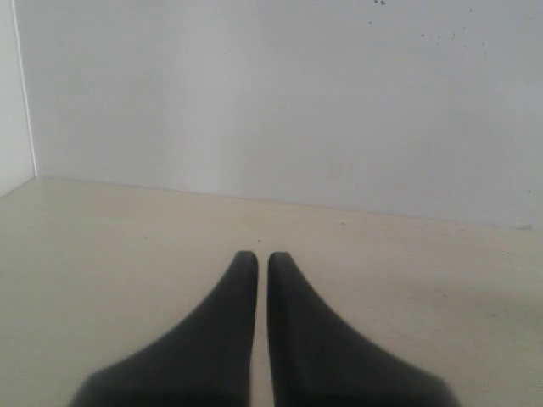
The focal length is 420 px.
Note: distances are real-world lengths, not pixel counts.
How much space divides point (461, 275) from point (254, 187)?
0.342 meters

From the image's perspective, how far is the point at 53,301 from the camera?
458mm

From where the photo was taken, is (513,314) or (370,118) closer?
(513,314)

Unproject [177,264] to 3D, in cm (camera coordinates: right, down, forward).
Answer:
(-11.8, 10.2, 53.8)

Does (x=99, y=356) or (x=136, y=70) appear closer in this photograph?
(x=99, y=356)

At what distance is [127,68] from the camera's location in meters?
0.658

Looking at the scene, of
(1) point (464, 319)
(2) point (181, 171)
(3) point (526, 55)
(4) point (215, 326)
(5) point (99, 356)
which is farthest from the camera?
(2) point (181, 171)

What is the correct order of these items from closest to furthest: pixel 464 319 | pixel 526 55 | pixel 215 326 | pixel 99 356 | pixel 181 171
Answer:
1. pixel 215 326
2. pixel 99 356
3. pixel 464 319
4. pixel 526 55
5. pixel 181 171

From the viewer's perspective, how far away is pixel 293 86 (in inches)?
25.18

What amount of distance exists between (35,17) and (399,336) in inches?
26.60

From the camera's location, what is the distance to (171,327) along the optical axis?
43.0 centimetres

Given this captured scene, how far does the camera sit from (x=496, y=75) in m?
0.601

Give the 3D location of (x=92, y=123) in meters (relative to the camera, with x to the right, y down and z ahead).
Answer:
(-0.298, -0.103, 0.704)

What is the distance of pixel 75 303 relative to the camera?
45.9 cm

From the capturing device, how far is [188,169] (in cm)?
71.8

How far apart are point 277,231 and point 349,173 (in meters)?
0.160

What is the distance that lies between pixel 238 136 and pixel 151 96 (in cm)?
15.3

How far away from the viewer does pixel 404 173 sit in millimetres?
676

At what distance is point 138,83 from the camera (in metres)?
0.666

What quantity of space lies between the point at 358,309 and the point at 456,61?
1.241ft

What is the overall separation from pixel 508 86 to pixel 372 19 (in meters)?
0.218

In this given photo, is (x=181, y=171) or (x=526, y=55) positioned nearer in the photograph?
(x=526, y=55)

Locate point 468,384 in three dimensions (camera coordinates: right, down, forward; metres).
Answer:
(0.181, 0.182, 0.385)
